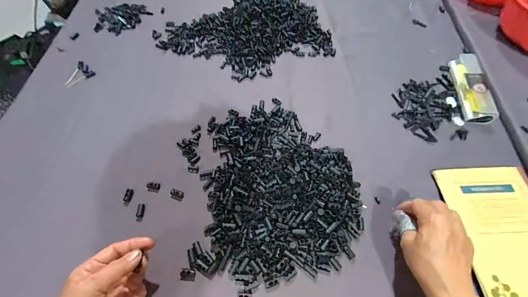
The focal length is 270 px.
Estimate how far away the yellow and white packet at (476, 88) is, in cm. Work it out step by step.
Edge pixels: (460, 53), (486, 123)
Actual span: about 14.3 cm
Span in pixels = sqrt((486 - 460)^2 + (123 - 53)^2) = 75 px
Distance from the camera = focal length * actual span / span in pixels = 270 * 14.3 / 75 = 51.5 cm
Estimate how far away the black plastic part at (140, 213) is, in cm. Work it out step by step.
Edge pixels: (142, 203), (138, 221)
Actual span: about 2.6 cm
Span in pixels = sqrt((142 - 138)^2 + (221 - 203)^2) = 18 px
Distance from the camera = focal length * actual span / span in pixels = 270 * 2.6 / 18 = 39.0 cm
